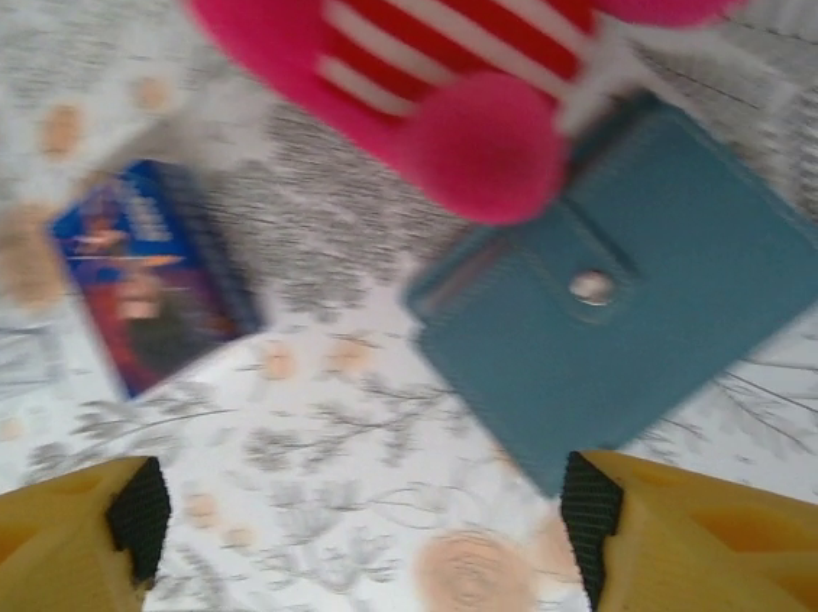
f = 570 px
[request] To help a person at the camera spot the blue printed card at column 152, row 272, should I tell them it's left or right of the teal wallet at column 624, row 316?
a. right b. left
[reply] b.
[request] Would a leftward swipe starting at the blue printed card at column 152, row 272, as seen by the camera, head toward the teal wallet at column 624, row 316?
a. no b. yes
[reply] a.
